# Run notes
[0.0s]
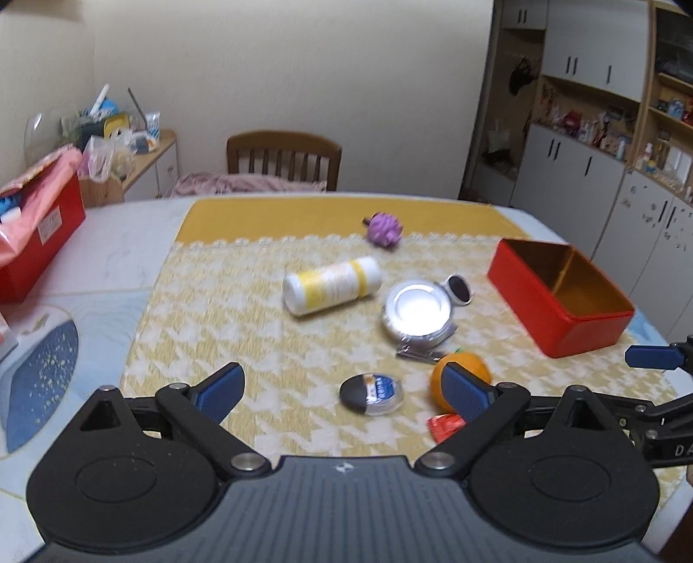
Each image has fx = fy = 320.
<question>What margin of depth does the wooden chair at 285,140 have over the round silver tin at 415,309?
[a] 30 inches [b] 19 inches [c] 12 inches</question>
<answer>[a] 30 inches</answer>
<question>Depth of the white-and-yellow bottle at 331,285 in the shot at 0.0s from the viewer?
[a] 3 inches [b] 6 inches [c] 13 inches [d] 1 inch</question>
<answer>[c] 13 inches</answer>
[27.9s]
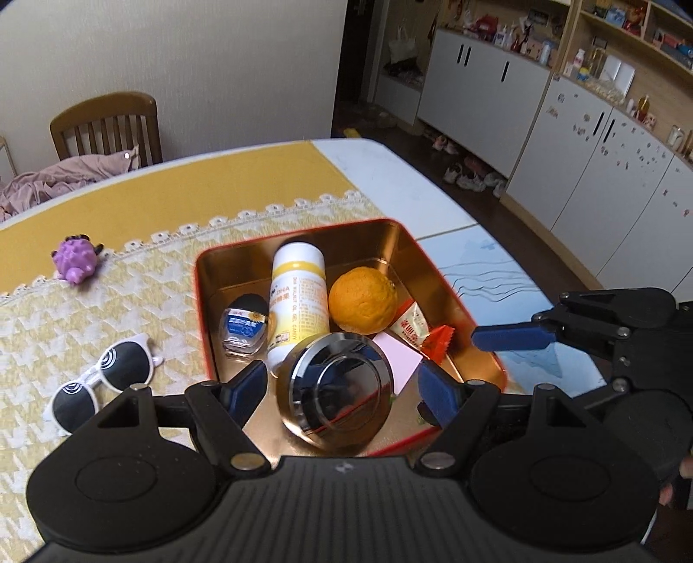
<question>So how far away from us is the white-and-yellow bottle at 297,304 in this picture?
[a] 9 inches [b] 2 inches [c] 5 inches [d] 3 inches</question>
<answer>[a] 9 inches</answer>
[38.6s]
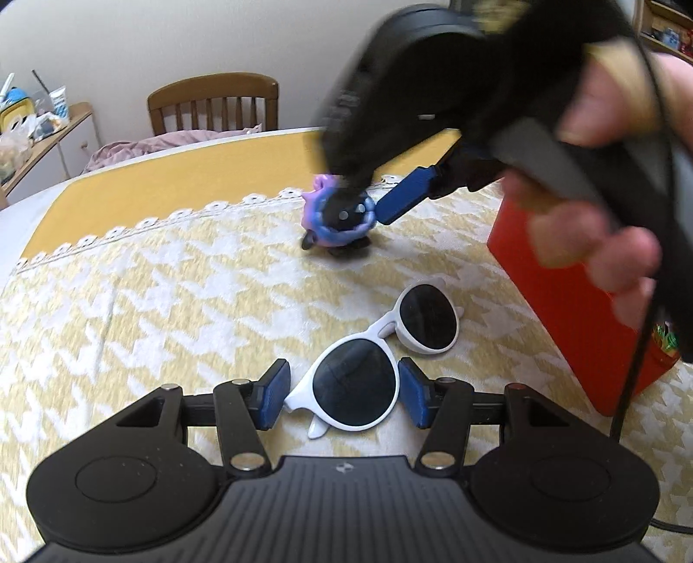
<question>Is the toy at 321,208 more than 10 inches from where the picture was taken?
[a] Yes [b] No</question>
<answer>[b] No</answer>
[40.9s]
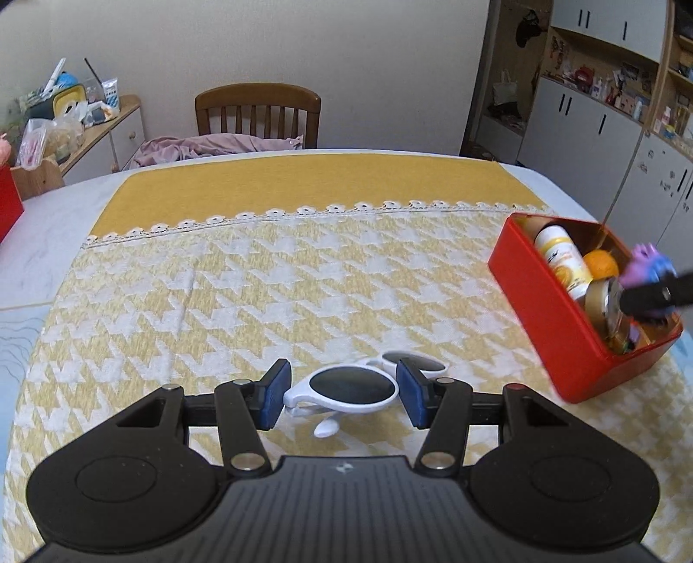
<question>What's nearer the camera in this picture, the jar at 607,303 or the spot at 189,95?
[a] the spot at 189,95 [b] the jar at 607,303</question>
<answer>[b] the jar at 607,303</answer>
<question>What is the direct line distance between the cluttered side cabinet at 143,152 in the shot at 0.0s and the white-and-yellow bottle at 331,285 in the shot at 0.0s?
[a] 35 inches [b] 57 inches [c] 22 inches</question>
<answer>[a] 35 inches</answer>
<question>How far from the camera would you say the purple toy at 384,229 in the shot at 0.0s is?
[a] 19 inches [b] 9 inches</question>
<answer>[a] 19 inches</answer>
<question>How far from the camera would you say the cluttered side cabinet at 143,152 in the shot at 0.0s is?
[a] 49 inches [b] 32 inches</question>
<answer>[b] 32 inches</answer>
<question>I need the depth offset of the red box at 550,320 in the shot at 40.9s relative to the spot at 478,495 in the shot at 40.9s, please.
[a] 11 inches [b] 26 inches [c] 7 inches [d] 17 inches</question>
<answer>[c] 7 inches</answer>
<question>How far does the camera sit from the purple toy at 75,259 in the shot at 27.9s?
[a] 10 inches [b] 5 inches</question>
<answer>[a] 10 inches</answer>
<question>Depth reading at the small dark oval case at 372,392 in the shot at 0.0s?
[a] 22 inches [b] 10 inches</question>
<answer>[b] 10 inches</answer>
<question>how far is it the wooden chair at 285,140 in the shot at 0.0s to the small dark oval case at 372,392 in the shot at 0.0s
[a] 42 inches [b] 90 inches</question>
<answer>[a] 42 inches</answer>
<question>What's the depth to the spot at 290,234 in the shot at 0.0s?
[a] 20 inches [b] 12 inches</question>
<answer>[a] 20 inches</answer>
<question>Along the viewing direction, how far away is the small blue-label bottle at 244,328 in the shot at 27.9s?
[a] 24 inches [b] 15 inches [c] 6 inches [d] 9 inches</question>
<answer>[d] 9 inches</answer>
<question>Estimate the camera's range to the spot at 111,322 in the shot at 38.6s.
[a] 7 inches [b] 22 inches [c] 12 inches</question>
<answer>[a] 7 inches</answer>
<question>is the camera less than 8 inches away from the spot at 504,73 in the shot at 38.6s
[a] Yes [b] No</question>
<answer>[a] Yes</answer>
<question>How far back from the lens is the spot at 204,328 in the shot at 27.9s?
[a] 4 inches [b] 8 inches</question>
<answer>[b] 8 inches</answer>
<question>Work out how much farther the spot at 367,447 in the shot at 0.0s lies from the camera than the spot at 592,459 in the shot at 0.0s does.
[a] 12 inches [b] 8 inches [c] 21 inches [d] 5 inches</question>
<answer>[b] 8 inches</answer>
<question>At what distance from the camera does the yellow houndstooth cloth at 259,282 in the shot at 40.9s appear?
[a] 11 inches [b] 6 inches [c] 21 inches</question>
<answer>[a] 11 inches</answer>
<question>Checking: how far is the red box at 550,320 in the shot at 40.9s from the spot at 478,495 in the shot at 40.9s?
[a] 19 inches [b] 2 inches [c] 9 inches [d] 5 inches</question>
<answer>[c] 9 inches</answer>
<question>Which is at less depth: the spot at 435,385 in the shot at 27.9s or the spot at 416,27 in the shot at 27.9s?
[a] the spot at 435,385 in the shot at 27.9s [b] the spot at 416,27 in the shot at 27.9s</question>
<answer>[a] the spot at 435,385 in the shot at 27.9s</answer>
